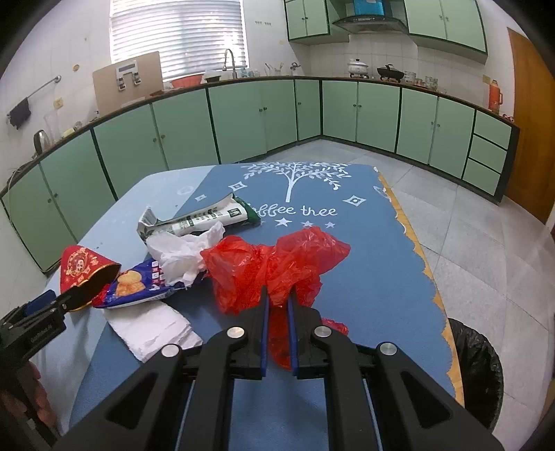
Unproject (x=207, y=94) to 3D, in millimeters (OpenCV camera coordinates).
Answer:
(-530, -1063, 1276)

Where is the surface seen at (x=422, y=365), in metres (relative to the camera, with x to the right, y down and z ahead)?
(0.113, 0.101, 0.115)

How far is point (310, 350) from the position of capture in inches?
2.68

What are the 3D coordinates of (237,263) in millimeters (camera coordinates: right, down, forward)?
(-24, 16, 124)

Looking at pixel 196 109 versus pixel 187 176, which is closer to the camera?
pixel 187 176

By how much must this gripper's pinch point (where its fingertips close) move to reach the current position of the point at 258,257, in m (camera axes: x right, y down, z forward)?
(-0.013, -0.024, -0.001)

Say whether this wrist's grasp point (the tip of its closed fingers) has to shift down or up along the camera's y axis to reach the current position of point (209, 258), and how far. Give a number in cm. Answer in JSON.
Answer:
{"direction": "up", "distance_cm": 2.2}

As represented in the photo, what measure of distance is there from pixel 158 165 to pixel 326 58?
2.592m

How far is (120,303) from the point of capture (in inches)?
5.57

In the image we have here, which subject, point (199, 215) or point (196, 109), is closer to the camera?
point (199, 215)

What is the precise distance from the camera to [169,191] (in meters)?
0.371

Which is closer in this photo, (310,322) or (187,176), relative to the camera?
(310,322)

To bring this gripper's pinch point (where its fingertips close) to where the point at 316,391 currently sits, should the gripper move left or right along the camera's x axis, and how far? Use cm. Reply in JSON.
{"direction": "right", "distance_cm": 2.6}

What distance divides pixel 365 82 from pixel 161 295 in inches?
92.41

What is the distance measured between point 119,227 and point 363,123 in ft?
7.526

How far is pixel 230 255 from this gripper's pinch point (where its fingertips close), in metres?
0.039

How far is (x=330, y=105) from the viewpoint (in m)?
2.045

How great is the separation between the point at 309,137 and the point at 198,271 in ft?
7.968

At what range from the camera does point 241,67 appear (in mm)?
1769

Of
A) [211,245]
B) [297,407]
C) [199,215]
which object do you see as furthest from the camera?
[199,215]

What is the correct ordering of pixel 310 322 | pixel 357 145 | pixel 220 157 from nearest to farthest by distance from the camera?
pixel 310 322 → pixel 220 157 → pixel 357 145

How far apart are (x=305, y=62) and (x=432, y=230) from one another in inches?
108.37

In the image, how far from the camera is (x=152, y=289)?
160 mm

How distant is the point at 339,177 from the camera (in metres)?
0.350

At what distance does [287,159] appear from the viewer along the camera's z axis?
185.5 centimetres

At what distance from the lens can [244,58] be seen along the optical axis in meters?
1.724
